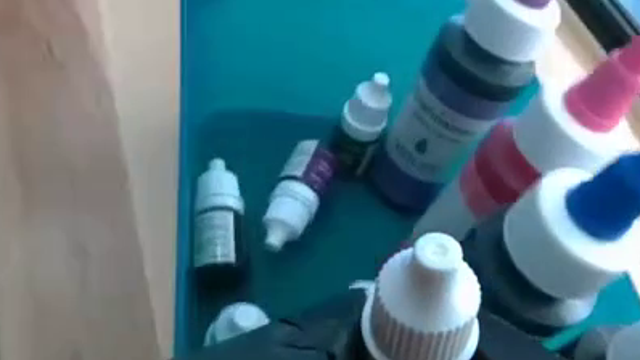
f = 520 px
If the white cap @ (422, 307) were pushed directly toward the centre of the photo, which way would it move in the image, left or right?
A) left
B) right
A
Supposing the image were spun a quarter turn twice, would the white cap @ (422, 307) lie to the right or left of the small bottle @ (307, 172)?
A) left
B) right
A
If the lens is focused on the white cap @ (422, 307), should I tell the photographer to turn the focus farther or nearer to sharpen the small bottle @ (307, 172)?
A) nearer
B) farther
B
